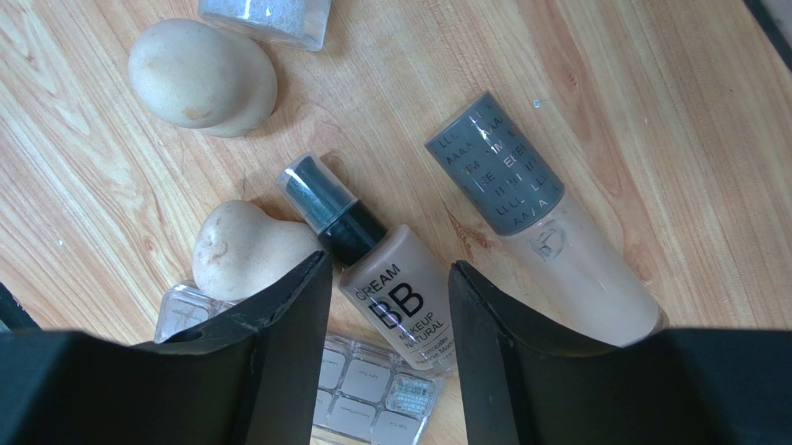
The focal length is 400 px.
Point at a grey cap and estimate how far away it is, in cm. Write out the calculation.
Pixel: (496, 167)
Edge pixels: (454, 115), (538, 220)
Size in pixels = √((538 - 454)² + (220 - 115)²) = 134 px
True size ≈ 4.6 cm
Depth = focal length × true size / size in pixels = 400 × 4.6 / 134 = 13.7 cm
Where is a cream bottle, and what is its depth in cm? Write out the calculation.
Pixel: (479, 147)
Edge pixels: (515, 255), (578, 204)
Size in pixels = √((578 - 515)² + (255 - 204)²) = 81 px
True size ≈ 2.9 cm
Depth = focal length × true size / size in pixels = 400 × 2.9 / 81 = 14.3 cm
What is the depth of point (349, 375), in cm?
17.8
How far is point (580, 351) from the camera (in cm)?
6.3
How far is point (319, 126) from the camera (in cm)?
16.4
